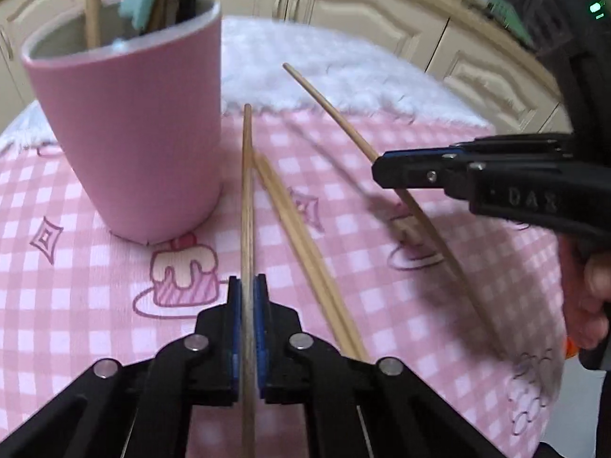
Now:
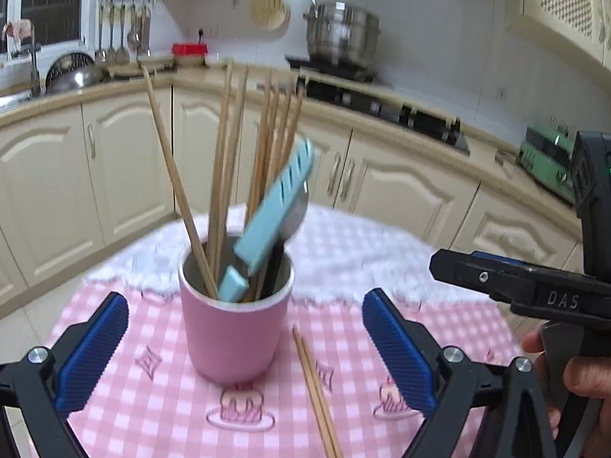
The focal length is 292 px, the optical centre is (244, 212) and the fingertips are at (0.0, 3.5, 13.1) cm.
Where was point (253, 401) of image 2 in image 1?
[201, 264]
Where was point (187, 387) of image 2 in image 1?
[100, 262]
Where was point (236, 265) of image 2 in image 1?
[124, 33]
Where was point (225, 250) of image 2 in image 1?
[107, 17]
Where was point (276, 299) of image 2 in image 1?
[194, 26]
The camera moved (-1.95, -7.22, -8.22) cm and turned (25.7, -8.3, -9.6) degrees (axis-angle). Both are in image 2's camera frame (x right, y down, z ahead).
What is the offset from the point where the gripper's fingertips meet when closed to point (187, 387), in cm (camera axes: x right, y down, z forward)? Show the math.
In image 1: (100, 262)
Lens distortion: significant, but it mostly cancels in the depth
Without the rotation = (100, 262) rotated by (-25.7, 8.3, 9.6) degrees = (111, 383)
Parallax in x = 111 - 187 = -76 px
Pixels from centre = 111 - 244 = -133 px
Depth = (focal length * move right - pixels from centre * move ahead) / parallax = (292 * (-1.95) - (-133) * (-8.22)) / (-76) = (-569.4 - 1093.26) / (-76) = -1662.66 / (-76) = 21.9 cm
Right of the camera ≈ -5.0 cm
Down from the camera ≈ 15.4 cm
From the fingertips = (right, down, depth) - fingertips = (-5.0, 15.4, 21.9) - (0.0, 3.5, 13.1) = (-5.0, 11.9, 8.8) cm
Between the fingers? no
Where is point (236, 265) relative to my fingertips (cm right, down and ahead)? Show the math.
In image 1: (124, 33)
Lens distortion: too large to triangulate
Depth by eye ≈ 22.3 cm
Right of the camera ≈ -0.6 cm
Down from the camera ≈ 4.2 cm
From the fingertips = (right, down, depth) - fingertips = (-0.6, 4.2, 22.3) - (0.0, 3.5, 13.1) = (-0.6, 0.7, 9.2) cm
Between the fingers? no
